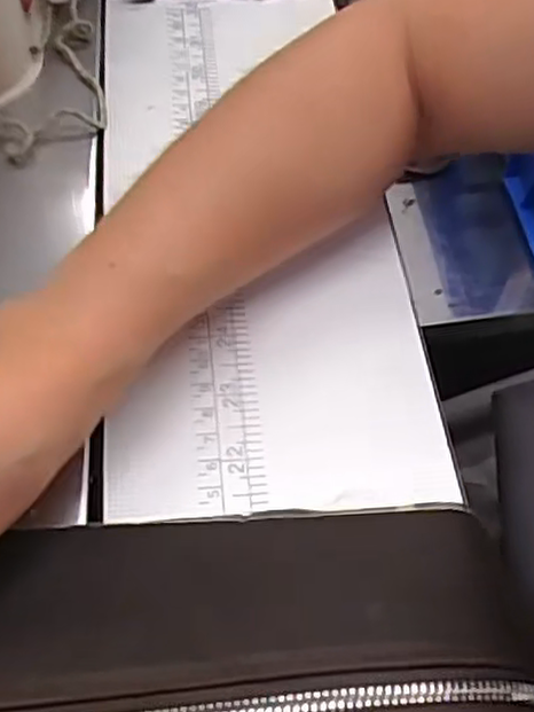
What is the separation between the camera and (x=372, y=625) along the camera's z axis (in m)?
0.229

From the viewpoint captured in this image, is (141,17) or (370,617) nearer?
(370,617)

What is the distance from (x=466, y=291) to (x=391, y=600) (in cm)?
45.1

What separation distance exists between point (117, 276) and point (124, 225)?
0.078 feet

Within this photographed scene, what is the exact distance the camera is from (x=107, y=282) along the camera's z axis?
247 millimetres

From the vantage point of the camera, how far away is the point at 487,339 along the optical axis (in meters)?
0.635

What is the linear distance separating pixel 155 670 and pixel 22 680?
0.121 ft

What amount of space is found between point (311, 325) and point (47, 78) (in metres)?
0.178

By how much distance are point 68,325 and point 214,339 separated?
6.5cm

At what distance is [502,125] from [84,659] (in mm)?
237

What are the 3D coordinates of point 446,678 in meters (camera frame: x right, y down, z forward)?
(0.051, 0.091, 0.224)

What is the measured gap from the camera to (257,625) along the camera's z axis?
229mm

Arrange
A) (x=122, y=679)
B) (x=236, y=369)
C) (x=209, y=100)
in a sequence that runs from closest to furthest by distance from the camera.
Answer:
(x=122, y=679) → (x=236, y=369) → (x=209, y=100)

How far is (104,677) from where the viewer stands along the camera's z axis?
225 millimetres

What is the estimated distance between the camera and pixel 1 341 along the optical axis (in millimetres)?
246

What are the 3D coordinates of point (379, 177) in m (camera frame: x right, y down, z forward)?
(0.045, -0.070, 0.305)

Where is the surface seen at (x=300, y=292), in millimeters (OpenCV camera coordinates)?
(14, -25, 311)

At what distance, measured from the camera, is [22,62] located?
36.0 cm

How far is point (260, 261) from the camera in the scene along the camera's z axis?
0.943 ft

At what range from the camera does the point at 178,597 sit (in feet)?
0.764

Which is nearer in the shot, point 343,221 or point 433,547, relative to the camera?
point 433,547

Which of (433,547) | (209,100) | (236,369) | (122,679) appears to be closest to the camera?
(122,679)
